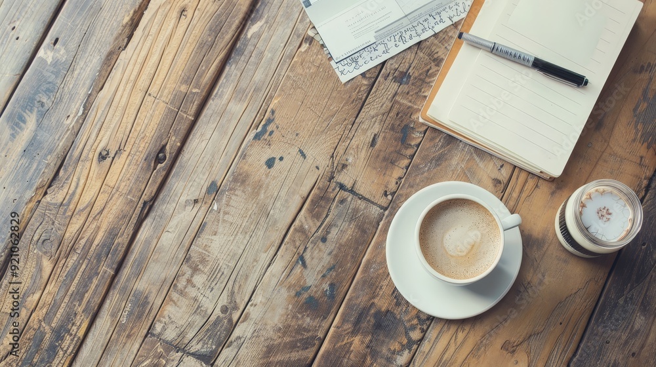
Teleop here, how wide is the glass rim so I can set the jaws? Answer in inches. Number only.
2.9
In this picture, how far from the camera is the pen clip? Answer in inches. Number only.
24.1
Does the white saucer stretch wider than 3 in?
Yes
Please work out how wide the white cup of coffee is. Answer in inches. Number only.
3.5
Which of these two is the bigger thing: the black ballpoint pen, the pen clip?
black ballpoint pen
